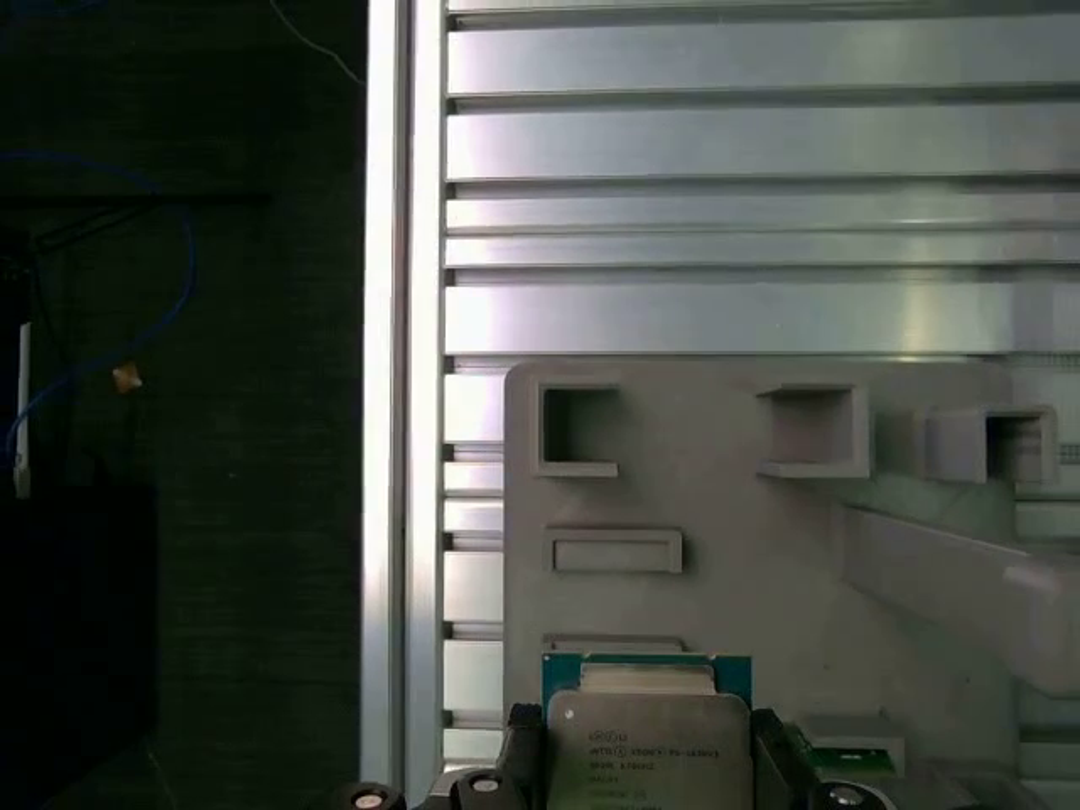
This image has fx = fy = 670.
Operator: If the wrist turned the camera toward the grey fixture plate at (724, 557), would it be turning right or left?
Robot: right
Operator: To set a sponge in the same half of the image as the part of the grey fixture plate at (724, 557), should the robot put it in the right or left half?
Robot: right
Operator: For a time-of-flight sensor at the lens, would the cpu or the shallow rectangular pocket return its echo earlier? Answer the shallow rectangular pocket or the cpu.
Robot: the cpu
